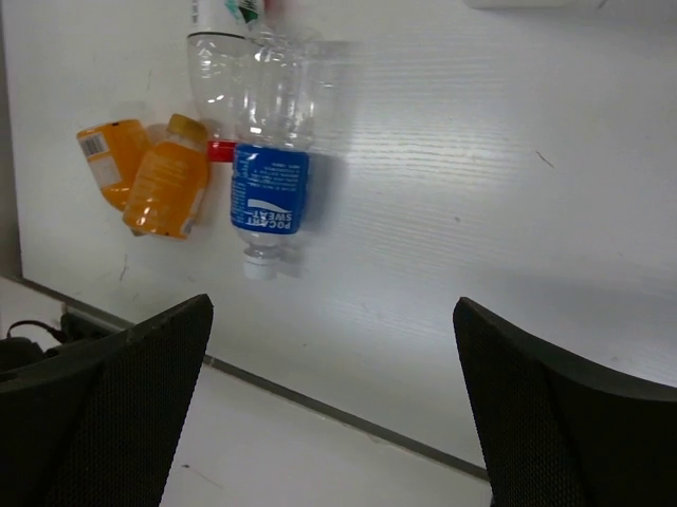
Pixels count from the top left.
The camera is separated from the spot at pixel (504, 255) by 30.0 cm.
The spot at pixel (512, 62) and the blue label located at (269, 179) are 19.3 cm apart.
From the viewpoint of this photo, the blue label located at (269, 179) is 32.5 cm away.
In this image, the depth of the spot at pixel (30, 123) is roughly 58.7 cm.
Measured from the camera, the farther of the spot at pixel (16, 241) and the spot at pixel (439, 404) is the spot at pixel (16, 241).
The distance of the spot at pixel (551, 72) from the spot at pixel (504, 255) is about 12.6 cm.
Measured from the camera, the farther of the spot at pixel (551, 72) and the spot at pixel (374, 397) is the spot at pixel (374, 397).
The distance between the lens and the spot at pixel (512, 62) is 27.9 cm.
